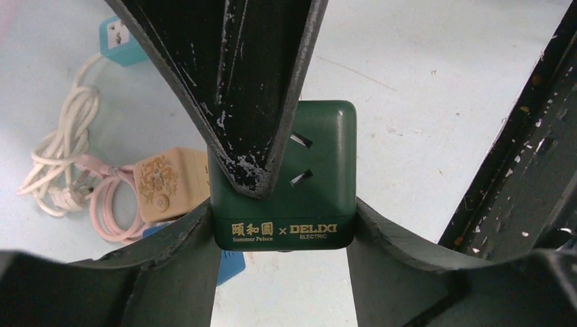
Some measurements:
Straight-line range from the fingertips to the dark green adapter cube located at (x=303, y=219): 4 cm.
